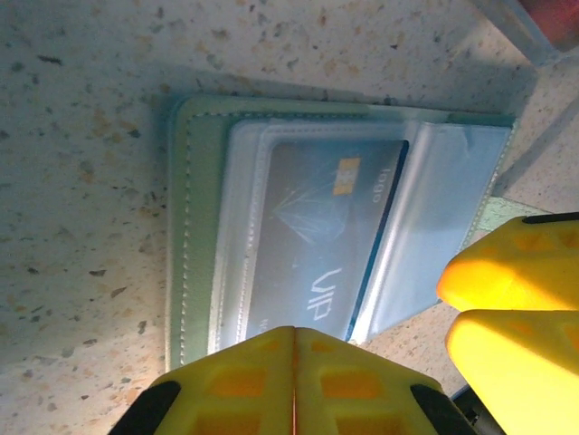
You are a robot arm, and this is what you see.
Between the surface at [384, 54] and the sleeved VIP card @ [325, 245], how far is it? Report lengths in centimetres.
My estimate is 5.8 centimetres.
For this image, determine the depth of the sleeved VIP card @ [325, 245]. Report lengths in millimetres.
Approximately 106 millimetres.
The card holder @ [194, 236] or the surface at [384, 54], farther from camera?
Probably the surface at [384, 54].
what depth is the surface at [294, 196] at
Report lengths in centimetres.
The surface at [294, 196] sits about 9.0 centimetres away.
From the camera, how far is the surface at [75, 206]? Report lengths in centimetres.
The depth is 7.0 centimetres.
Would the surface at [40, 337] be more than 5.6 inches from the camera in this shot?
No.
